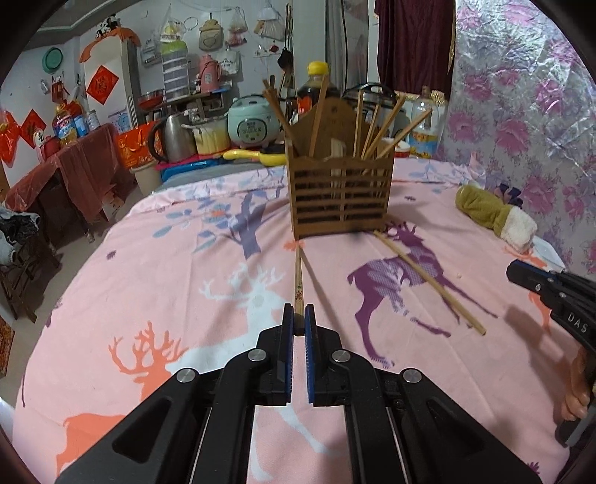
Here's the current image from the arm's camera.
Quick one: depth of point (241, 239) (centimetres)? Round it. 33cm.
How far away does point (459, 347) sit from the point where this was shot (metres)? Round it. 0.17m.
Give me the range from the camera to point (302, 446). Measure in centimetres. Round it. 12cm.
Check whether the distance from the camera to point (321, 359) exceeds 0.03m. Yes.
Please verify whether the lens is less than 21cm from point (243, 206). No.
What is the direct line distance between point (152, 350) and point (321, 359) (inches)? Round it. 8in.
